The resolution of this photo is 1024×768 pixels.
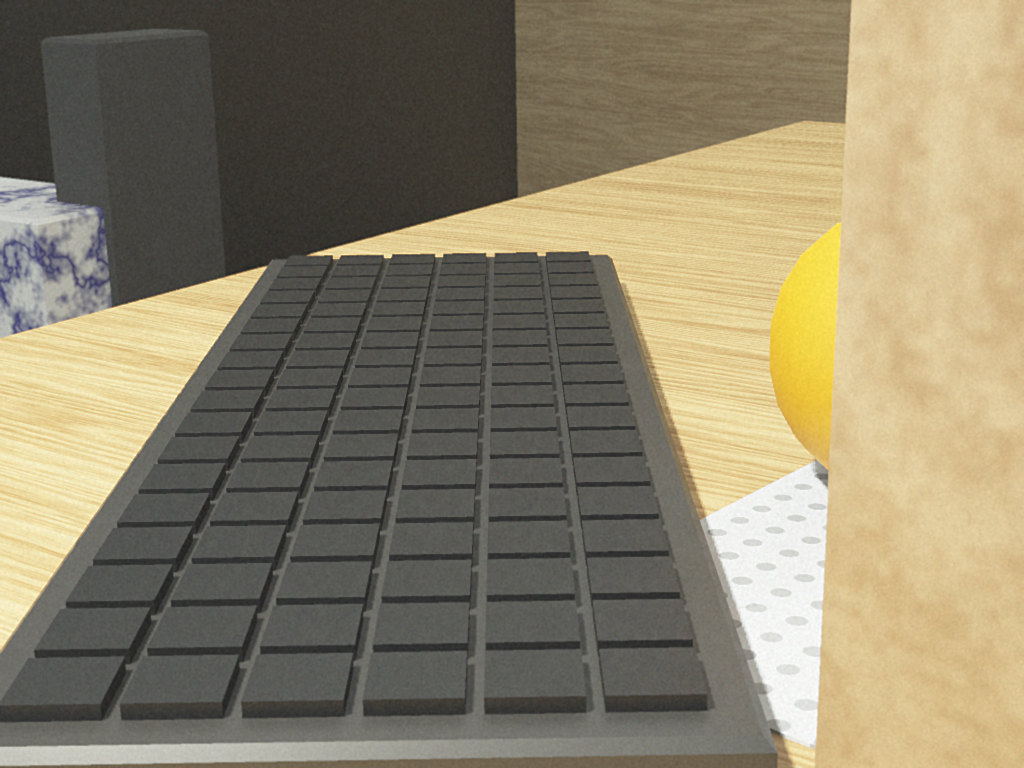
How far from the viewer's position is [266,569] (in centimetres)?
28.4

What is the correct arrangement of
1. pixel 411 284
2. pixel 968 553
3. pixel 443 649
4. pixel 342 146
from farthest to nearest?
pixel 342 146
pixel 411 284
pixel 443 649
pixel 968 553

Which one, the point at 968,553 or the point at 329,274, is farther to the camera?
the point at 329,274

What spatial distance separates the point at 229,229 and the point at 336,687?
11.999ft

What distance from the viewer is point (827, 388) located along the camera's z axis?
334 mm

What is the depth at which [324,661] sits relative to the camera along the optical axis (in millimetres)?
248

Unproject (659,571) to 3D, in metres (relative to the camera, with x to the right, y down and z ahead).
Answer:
(0.027, 0.035, 0.281)

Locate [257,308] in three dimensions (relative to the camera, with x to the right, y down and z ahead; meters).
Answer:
(-0.081, -0.024, 0.482)

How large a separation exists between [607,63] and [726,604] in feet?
12.599

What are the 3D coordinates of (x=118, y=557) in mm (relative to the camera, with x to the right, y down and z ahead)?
(-76, 33, 291)

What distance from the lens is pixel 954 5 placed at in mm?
178

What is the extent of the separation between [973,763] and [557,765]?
62mm

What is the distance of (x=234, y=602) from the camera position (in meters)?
0.272

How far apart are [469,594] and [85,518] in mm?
126

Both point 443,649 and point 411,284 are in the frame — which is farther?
point 411,284

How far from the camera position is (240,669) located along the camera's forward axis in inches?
9.93

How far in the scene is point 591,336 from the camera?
1.454 ft

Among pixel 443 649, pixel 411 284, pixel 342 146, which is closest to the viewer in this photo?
pixel 443 649

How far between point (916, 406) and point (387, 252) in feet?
1.539

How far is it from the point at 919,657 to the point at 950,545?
17 millimetres

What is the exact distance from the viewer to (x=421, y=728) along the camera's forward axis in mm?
233

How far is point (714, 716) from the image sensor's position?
0.235 meters
